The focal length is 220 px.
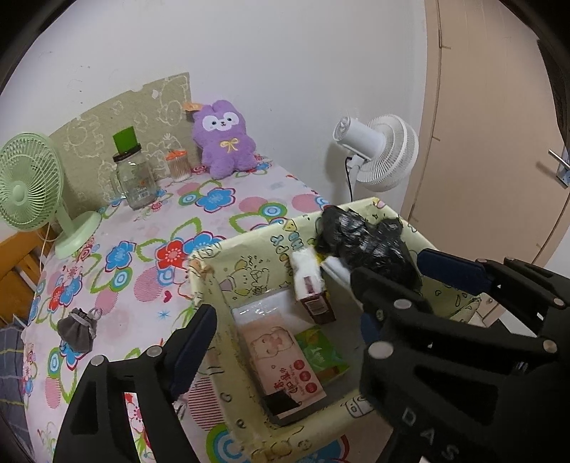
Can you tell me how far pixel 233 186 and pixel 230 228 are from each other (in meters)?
0.148

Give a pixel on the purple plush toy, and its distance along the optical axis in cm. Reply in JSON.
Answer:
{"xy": [224, 139], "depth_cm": 44.9}

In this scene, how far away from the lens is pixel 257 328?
0.608 ft

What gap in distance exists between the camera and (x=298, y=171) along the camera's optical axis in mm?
761

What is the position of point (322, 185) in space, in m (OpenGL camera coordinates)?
(0.142, 0.257, -0.860)

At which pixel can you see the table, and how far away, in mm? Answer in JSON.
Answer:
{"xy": [228, 214], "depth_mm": 374}

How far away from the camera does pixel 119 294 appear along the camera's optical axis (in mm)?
253

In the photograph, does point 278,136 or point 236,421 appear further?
point 278,136

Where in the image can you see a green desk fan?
(25, 185)

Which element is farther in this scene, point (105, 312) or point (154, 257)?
point (154, 257)

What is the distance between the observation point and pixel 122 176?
0.357m

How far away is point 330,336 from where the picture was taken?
0.666ft

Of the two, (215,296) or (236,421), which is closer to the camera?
(236,421)

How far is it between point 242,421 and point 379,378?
8.0 cm

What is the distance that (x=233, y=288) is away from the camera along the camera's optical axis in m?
0.202

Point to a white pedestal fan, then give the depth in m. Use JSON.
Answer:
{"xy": [385, 153], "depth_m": 0.596}

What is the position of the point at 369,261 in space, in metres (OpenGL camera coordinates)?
(0.059, -0.009, -0.150)

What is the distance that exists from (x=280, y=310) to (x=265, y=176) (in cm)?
34.3

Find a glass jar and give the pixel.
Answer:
(135, 178)

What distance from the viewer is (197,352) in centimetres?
8.4

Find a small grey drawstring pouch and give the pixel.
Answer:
(77, 333)

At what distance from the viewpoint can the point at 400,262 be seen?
146 mm

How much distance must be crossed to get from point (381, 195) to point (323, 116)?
24.01 inches
